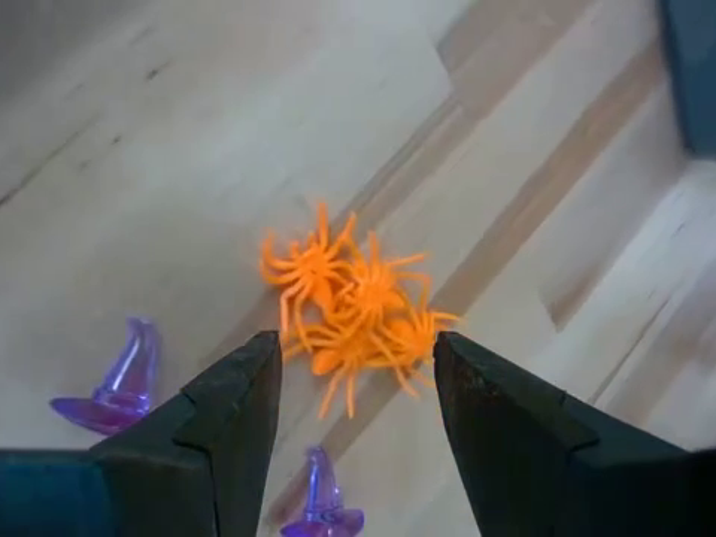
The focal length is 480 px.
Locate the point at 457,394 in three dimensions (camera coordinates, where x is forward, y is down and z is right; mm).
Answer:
(94, 24, 19)

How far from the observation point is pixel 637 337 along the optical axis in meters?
0.217

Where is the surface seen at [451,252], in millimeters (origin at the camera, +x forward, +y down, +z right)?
(145, -5, 27)

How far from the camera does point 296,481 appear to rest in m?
0.130

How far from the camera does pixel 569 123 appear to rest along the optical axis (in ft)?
0.534

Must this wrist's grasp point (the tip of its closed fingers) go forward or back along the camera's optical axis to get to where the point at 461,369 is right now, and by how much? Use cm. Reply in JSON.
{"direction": "back", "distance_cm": 1.9}

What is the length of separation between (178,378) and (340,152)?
0.213ft

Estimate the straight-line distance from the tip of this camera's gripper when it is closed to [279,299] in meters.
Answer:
0.024

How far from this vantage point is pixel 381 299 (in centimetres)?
12.6

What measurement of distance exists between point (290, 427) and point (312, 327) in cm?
2.8

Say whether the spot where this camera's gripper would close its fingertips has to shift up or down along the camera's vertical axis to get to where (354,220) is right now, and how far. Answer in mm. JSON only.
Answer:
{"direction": "up", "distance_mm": 32}

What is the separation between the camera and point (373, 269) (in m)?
0.127

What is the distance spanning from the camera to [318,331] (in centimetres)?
12.0

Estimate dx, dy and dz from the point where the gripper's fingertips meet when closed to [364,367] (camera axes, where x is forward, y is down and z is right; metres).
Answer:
(0.023, 0.007, 0.000)

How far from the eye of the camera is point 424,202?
0.443 feet

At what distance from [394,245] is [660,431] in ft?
0.657

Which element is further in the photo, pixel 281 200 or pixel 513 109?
pixel 513 109

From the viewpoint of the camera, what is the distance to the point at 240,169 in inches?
4.09

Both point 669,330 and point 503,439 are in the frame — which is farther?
point 669,330

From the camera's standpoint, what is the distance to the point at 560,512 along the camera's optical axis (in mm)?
64

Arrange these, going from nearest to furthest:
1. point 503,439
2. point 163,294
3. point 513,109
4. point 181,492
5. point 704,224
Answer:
1. point 181,492
2. point 503,439
3. point 163,294
4. point 513,109
5. point 704,224

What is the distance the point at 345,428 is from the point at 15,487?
0.359 feet

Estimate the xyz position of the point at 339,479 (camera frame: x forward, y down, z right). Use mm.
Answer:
(139, 61, -6)

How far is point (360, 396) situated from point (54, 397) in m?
0.077

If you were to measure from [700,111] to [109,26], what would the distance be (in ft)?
0.667

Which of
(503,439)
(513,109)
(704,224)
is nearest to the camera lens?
(503,439)

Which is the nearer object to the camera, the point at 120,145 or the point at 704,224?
the point at 120,145
